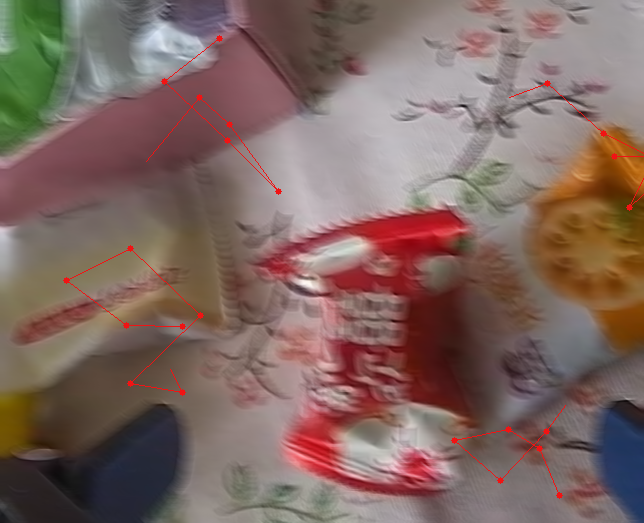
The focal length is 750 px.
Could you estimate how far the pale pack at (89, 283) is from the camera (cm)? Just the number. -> 21.9
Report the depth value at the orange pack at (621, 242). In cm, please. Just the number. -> 15.9
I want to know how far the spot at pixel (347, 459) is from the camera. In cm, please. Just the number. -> 18.2
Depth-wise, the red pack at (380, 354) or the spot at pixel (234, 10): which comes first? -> red pack at (380, 354)
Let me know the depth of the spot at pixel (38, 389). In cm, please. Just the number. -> 20.7
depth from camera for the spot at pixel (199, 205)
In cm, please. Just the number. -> 23.2
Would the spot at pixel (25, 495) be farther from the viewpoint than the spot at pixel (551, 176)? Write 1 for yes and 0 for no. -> 0
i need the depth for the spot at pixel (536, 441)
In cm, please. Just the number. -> 17.0
